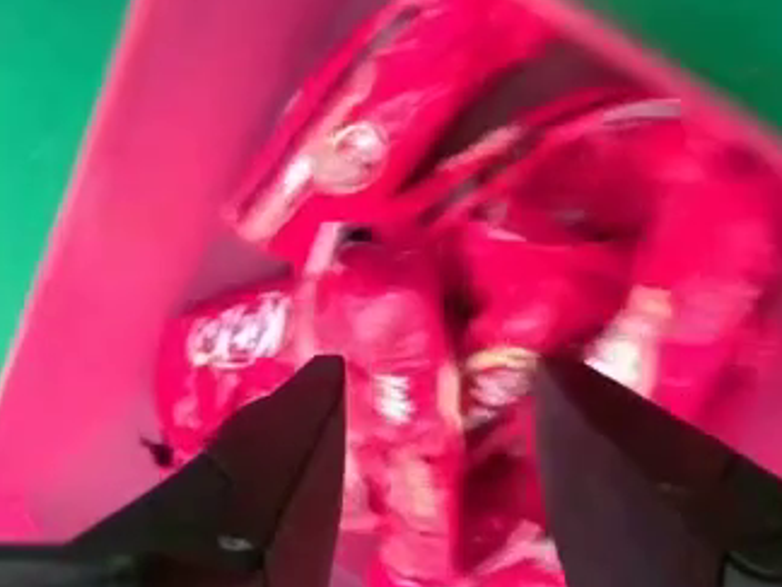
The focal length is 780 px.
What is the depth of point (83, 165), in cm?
12.5
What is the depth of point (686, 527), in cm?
6.2
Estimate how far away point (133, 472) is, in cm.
21.4
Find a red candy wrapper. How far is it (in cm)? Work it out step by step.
Location: (372, 107)
Edges: (323, 66), (422, 158)
Apparent span = sqrt((422 - 323)**2 + (158 - 66)**2) = 135 px
Actual span ~ 2.8 cm
Distance = focal length * actual span / apparent span = 780 * 2.8 / 135 = 16.2 cm
